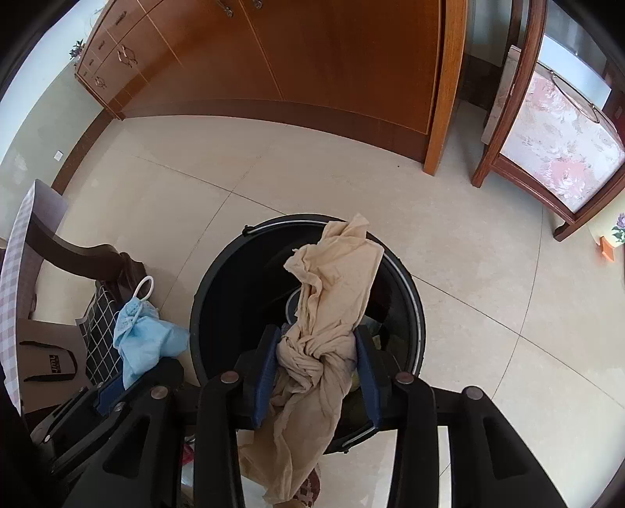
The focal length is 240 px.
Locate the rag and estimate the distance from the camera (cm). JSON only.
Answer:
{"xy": [328, 313], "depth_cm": 10.4}

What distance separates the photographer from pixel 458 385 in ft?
1.182

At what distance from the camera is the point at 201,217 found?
1.969ft

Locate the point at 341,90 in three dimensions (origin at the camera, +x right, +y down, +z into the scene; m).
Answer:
(0.056, -0.385, 0.412)

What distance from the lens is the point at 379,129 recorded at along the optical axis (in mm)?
476

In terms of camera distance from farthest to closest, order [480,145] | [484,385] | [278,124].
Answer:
[278,124] > [480,145] > [484,385]

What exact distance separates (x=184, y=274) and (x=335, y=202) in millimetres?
418

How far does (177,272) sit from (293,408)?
0.598 meters

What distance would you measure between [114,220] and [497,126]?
50.57 inches

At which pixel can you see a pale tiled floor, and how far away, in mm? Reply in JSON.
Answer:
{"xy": [391, 184], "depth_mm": 506}

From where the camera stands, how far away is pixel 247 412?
0.063 meters

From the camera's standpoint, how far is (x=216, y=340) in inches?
10.29

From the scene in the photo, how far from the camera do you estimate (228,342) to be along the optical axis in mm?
283

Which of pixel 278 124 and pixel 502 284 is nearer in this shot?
pixel 502 284

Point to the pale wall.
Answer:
[47, 102]

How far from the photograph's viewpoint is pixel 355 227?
0.122 meters

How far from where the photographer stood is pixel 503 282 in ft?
1.280

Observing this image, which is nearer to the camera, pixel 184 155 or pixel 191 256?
pixel 191 256

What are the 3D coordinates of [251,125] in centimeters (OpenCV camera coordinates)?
(-21.2, -47.7, 67.6)

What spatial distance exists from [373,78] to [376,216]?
0.964ft
